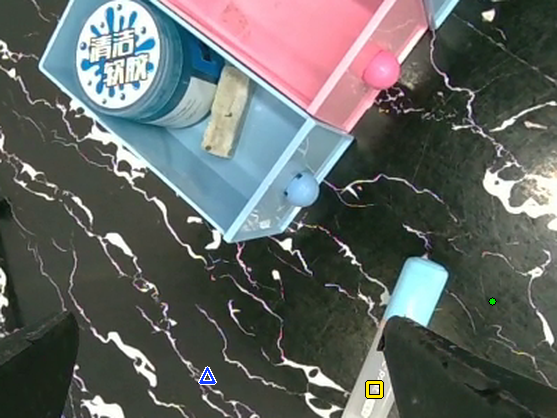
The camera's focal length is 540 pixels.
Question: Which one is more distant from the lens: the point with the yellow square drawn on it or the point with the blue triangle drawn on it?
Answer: the point with the blue triangle drawn on it

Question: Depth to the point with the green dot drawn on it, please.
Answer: 30.4 cm

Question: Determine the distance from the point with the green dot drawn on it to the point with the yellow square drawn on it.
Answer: 8.2 cm

